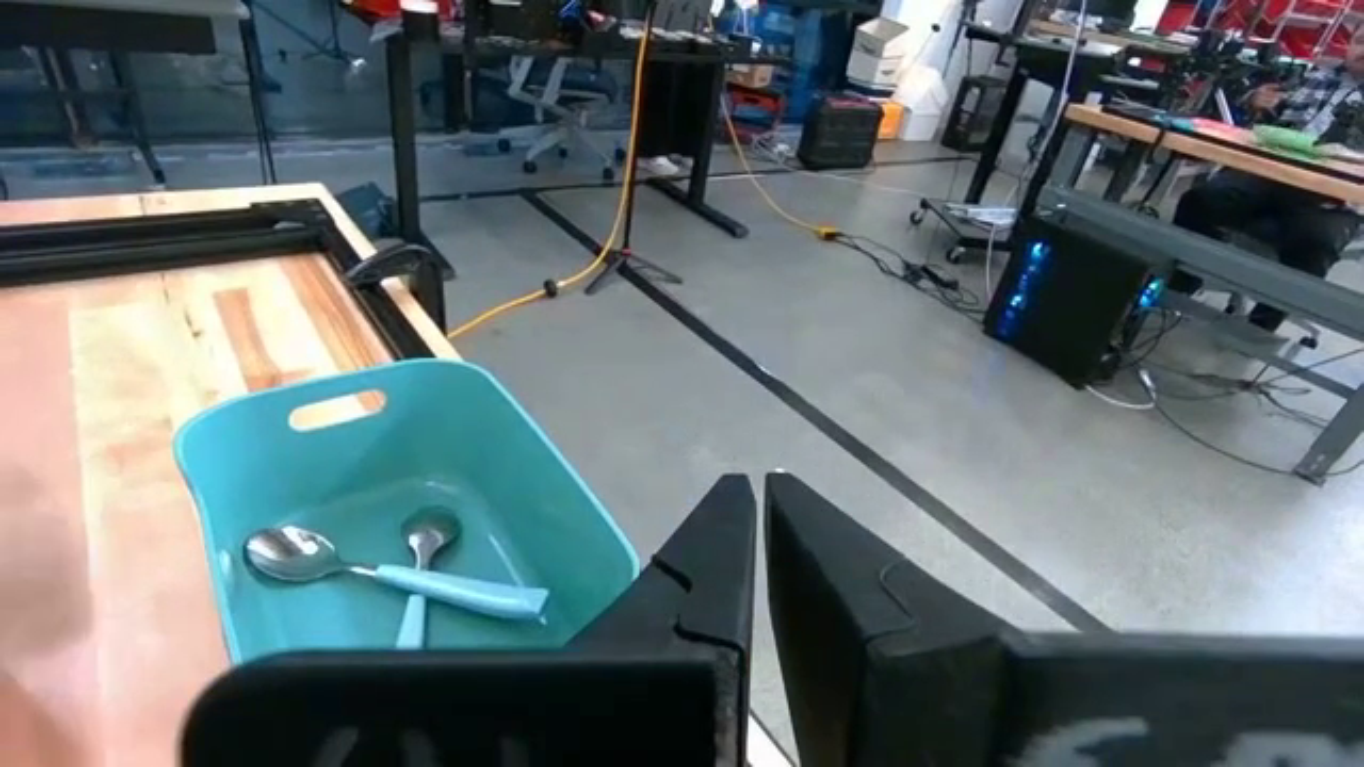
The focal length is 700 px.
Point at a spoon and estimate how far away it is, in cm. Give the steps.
Pixel: (290, 552)
Edge pixels: (245, 546), (546, 597)
Apparent size = √((546 - 245)² + (597 - 546)²) = 305 px
Actual size ≈ 15.3 cm
Distance from the camera = focal length × actual size / apparent size = 700 × 15.3 / 305 = 35.1 cm
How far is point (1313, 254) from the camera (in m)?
2.250
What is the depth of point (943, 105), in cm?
541.0
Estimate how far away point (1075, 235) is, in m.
2.427
